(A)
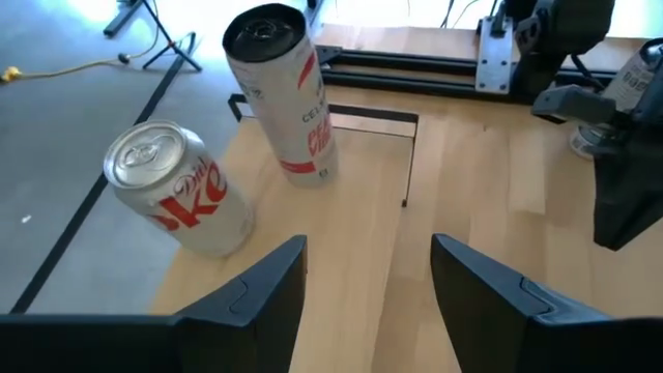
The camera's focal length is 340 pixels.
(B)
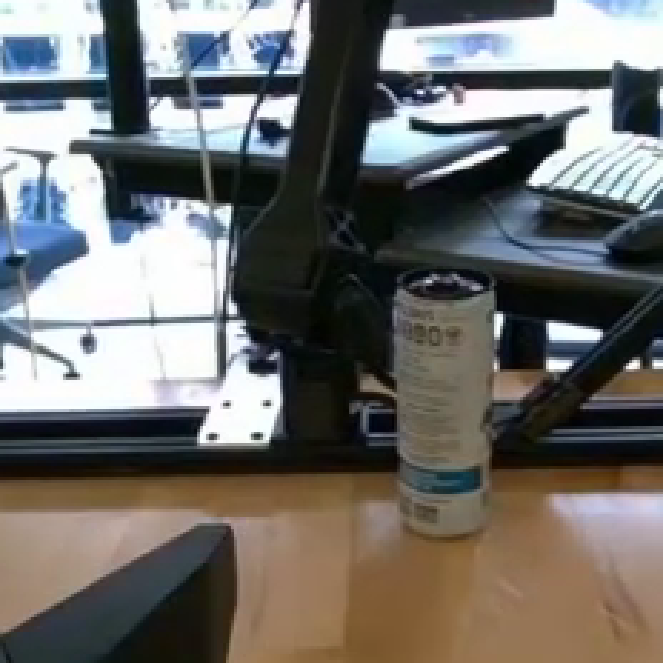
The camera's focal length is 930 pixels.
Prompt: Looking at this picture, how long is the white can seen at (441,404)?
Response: 161 mm

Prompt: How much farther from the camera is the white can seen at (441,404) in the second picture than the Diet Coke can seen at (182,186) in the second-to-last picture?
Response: 308 mm

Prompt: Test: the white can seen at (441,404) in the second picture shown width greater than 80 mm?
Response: no

